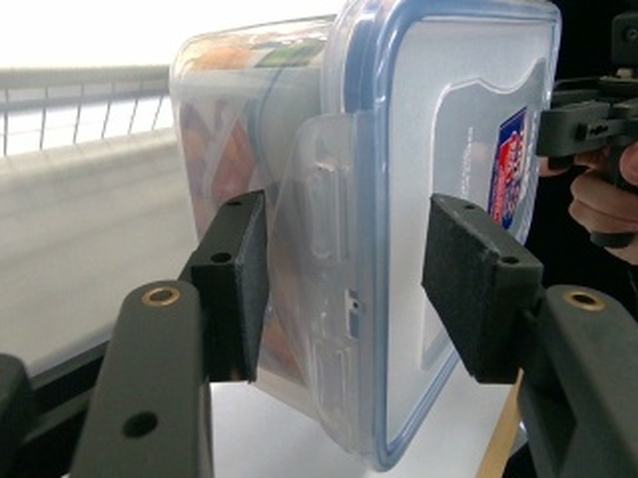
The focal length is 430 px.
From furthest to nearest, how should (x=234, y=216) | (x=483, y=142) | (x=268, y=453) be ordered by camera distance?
(x=268, y=453) > (x=483, y=142) > (x=234, y=216)

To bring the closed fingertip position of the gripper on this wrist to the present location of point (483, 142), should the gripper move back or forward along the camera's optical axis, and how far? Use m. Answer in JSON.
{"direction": "forward", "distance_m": 0.066}

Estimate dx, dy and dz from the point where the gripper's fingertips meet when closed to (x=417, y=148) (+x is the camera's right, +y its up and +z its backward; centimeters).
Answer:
(1.7, 2.7, -0.6)

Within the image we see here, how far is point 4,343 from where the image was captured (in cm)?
23.9

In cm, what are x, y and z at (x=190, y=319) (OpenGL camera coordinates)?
(-2.0, -1.3, -6.9)

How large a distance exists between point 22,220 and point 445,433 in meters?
0.370

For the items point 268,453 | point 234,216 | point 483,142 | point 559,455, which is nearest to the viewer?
point 559,455

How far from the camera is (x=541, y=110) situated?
226mm

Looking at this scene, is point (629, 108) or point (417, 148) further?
point (629, 108)

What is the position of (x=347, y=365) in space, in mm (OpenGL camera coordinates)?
(8, -36, -122)

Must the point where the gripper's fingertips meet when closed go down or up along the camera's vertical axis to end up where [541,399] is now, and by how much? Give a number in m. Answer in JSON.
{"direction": "down", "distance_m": 0.025}

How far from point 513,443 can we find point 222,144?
1.368ft

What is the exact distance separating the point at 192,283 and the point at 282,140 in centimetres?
5.2

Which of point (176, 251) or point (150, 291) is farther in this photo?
point (176, 251)

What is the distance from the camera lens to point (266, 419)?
0.989 feet

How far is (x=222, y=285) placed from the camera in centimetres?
7.9

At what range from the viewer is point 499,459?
38.9 cm

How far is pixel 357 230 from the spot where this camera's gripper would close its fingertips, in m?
0.009

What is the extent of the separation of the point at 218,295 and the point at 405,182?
0.059m

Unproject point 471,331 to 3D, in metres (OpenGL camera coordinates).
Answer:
(0.030, -0.018, -0.086)

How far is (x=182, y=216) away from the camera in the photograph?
362 millimetres

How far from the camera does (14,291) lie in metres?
0.259

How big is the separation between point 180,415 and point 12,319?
25.6 cm

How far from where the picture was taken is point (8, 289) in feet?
0.846

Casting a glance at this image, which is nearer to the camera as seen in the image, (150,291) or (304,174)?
(150,291)

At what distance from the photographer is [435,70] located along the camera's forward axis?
0.118 metres

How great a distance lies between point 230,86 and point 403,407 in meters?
0.117
